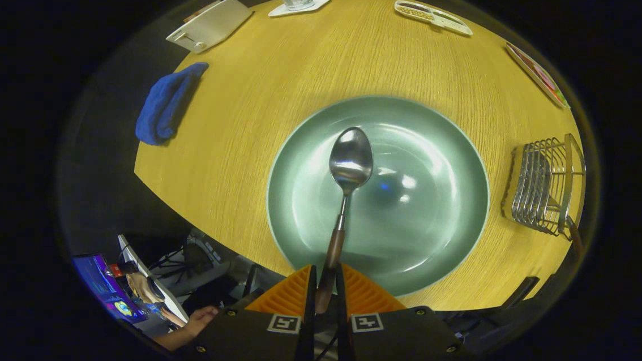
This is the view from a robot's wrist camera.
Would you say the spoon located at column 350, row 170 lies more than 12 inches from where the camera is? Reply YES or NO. NO
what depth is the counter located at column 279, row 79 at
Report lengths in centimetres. 21.3 centimetres
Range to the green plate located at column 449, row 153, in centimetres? 14.7 centimetres
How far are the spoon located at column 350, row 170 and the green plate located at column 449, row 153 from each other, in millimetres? 101 millimetres
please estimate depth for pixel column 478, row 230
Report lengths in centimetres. 12.0 centimetres
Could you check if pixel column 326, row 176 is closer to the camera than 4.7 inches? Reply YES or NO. NO
